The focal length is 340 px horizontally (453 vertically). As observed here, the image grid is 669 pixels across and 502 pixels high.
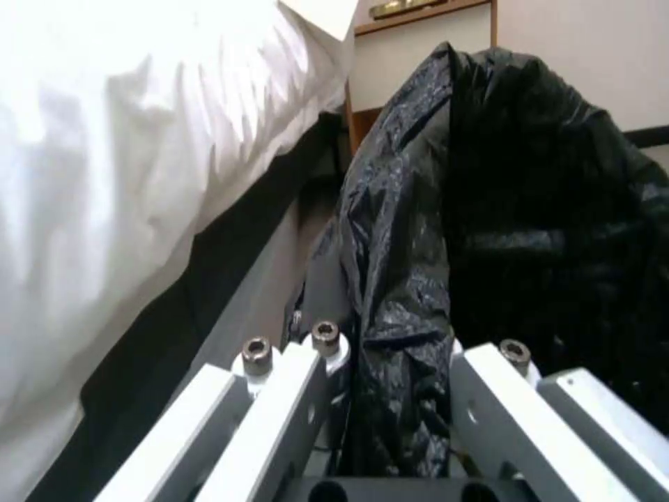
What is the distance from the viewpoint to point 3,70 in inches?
7.35

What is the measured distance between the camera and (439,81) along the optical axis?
136 millimetres

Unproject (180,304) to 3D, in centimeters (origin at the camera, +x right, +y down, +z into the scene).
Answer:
(-17.2, 4.1, 37.4)

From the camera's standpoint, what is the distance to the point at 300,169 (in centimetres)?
78.9

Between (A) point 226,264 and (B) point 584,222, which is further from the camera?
(A) point 226,264

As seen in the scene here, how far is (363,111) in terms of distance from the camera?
951 mm

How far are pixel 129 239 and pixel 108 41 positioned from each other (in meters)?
0.109

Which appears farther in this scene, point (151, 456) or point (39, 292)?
point (39, 292)

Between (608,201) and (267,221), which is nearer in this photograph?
(608,201)

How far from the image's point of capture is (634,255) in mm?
186

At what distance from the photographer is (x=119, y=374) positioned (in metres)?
0.292

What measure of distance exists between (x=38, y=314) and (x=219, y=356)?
238 millimetres

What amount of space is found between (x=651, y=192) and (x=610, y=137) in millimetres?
32

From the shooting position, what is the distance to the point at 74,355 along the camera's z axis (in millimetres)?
221

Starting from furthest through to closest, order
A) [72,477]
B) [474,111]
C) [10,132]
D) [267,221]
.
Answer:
[267,221], [72,477], [10,132], [474,111]

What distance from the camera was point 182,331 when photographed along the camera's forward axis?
37.9 cm

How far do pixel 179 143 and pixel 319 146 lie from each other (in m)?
0.680

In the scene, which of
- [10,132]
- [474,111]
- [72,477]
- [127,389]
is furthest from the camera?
[127,389]

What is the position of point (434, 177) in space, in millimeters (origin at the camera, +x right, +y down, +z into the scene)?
(36, -21, 124)

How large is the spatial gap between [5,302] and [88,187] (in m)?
0.068

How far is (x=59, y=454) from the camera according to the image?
0.788 ft

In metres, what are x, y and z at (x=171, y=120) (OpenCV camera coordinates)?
(-0.142, -0.087, 0.291)

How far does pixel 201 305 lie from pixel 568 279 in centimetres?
37.4
